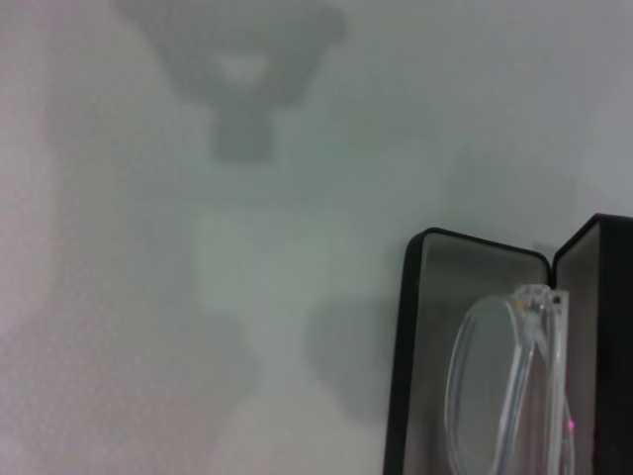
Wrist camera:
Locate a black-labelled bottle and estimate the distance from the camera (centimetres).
I don't see a black-labelled bottle.
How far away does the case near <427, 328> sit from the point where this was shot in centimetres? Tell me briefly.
27.2 cm.
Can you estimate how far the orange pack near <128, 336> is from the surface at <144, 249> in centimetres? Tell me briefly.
I can't tell, because I don't see any orange pack.
